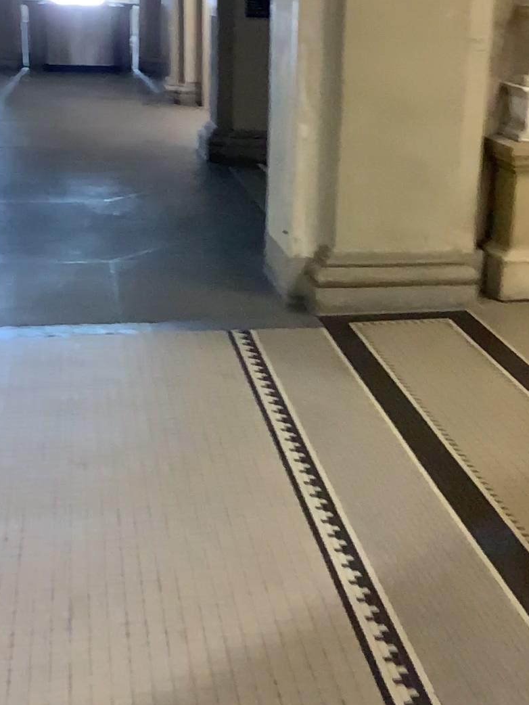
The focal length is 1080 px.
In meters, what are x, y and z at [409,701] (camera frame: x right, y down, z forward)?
(0.31, 0.74, 2.39)

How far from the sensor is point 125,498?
128 inches

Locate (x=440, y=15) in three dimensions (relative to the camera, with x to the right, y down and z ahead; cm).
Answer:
(77, -148, 463)

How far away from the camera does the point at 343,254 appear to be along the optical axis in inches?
195

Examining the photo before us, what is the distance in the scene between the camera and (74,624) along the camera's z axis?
2637 mm

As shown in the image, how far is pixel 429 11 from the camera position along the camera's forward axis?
15.1 ft

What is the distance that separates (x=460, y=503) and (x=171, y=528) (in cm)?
87

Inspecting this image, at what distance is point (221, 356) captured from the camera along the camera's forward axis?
14.4 feet

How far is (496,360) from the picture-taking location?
4.43 metres

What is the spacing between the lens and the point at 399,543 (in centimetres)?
304

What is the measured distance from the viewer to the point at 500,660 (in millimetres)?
2541

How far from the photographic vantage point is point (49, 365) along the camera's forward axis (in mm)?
4227

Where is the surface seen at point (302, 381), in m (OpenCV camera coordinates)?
(0.15, 0.11, 4.17)
